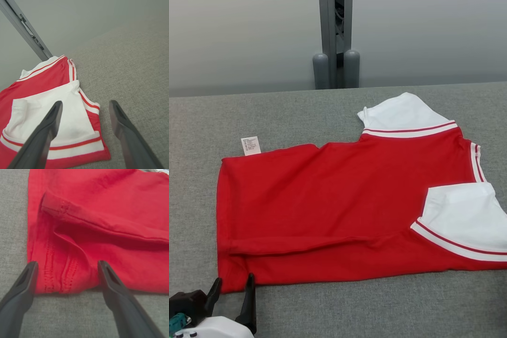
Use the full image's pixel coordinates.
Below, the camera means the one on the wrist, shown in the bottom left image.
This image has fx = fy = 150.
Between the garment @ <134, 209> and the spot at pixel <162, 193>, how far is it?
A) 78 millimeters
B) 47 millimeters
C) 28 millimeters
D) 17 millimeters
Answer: A
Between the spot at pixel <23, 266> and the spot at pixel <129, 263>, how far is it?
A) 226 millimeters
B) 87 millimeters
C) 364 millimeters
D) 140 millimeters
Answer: B
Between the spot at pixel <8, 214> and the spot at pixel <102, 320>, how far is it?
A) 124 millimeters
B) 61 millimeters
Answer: A
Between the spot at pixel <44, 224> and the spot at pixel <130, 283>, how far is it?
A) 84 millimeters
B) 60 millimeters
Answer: A
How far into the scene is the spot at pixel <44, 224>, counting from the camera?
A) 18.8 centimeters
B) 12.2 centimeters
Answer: B
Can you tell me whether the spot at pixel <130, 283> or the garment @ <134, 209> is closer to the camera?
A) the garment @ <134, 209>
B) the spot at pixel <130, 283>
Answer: B
